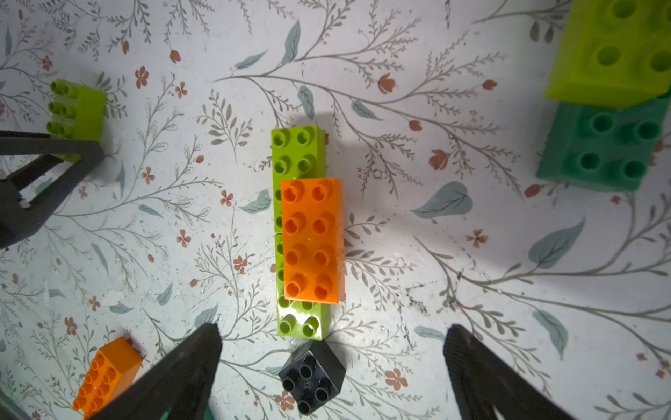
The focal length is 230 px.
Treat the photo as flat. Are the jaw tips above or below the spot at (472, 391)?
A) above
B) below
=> A)
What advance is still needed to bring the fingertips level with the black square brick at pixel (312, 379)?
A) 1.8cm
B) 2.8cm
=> B)
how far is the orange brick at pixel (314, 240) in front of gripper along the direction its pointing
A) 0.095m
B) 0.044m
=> B)
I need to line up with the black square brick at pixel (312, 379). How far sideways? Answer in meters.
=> left: 0.015m
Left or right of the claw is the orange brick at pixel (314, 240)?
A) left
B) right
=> A)
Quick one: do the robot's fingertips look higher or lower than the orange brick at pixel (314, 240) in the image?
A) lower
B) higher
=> A)
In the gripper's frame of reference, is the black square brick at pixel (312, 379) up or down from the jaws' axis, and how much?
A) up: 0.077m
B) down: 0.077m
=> B)
